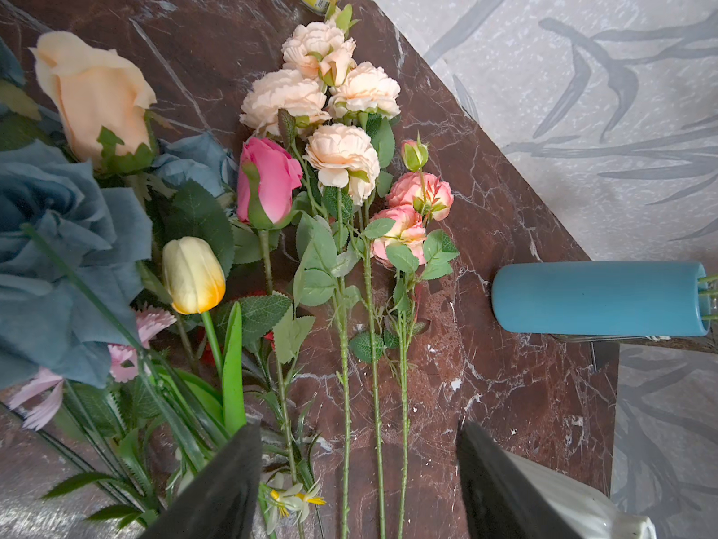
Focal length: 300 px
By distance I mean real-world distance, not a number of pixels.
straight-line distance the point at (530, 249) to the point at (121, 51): 59.8 cm
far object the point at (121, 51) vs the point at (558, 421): the point at (558, 421)
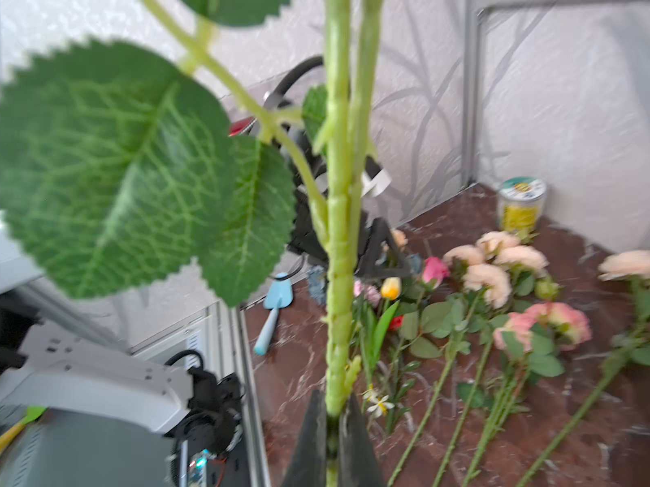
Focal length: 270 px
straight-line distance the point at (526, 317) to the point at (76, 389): 58.3 cm
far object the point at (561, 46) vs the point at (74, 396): the point at (561, 46)
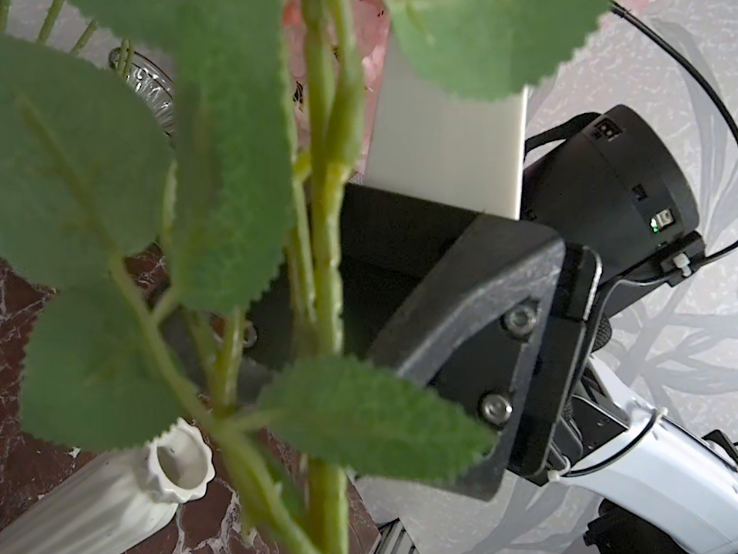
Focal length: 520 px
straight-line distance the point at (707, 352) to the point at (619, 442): 52.7 cm
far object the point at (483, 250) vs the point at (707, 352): the point at (707, 352)
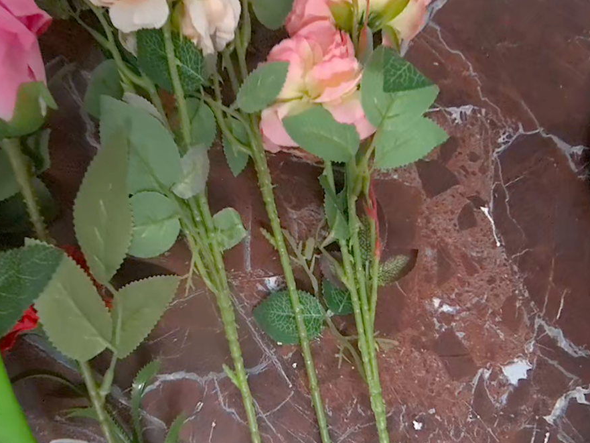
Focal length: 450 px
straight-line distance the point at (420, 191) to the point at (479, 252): 5.6 cm
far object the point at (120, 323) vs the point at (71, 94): the point at (71, 94)
